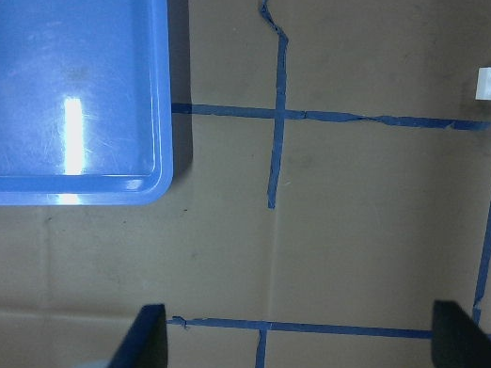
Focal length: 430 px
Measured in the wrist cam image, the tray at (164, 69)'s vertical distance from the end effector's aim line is 11.5 cm up.
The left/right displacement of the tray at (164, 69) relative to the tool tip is 10.8 cm left.
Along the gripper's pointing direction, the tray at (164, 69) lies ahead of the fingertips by 26.4 cm.
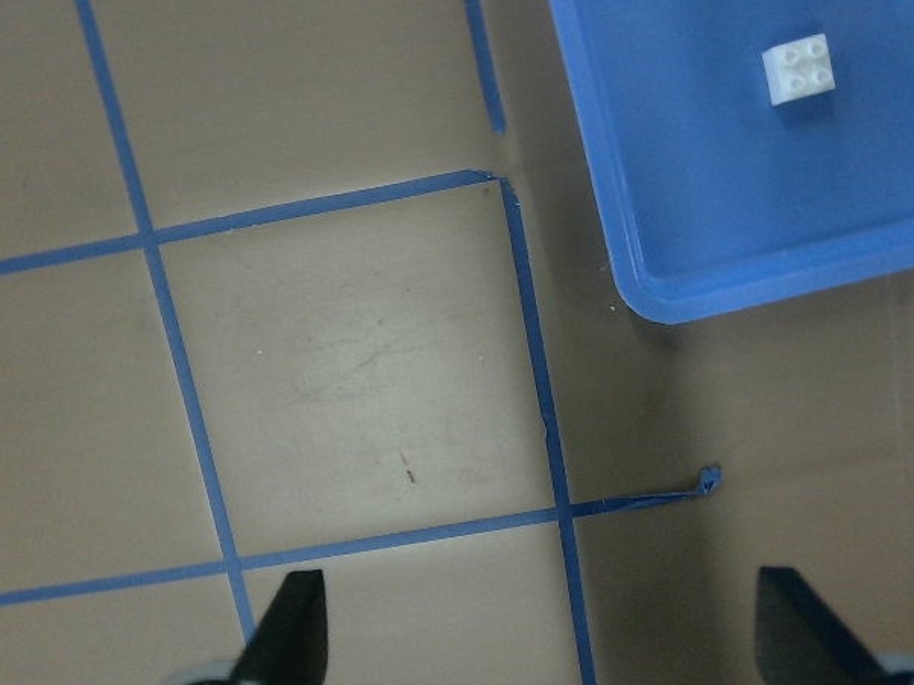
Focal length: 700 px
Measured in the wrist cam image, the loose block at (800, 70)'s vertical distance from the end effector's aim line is 18.4 cm up.
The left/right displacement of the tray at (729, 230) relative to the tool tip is 14.5 cm right.
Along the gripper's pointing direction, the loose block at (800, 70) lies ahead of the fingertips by 29.4 cm.
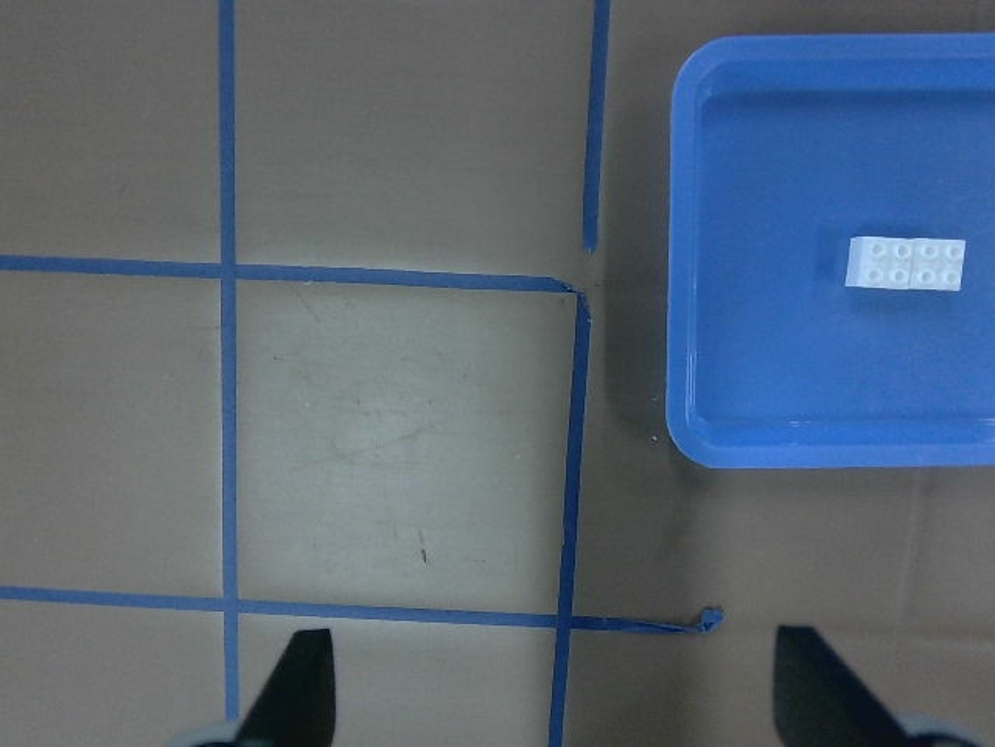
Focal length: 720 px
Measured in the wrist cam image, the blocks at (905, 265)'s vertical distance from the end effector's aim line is 9.6 cm up.
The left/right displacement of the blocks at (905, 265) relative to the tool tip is 24.2 cm right.
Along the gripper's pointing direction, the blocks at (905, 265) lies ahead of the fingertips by 30.4 cm.
